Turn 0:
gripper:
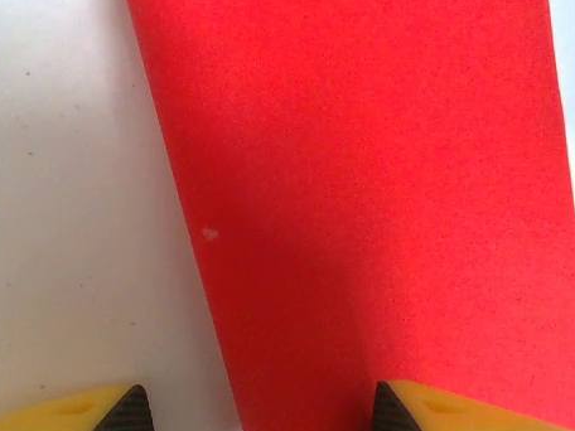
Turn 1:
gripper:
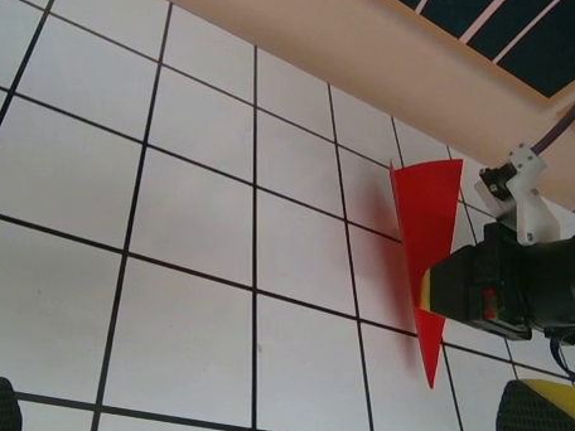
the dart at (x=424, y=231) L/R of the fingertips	right
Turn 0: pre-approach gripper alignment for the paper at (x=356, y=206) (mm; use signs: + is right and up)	[19, 32]
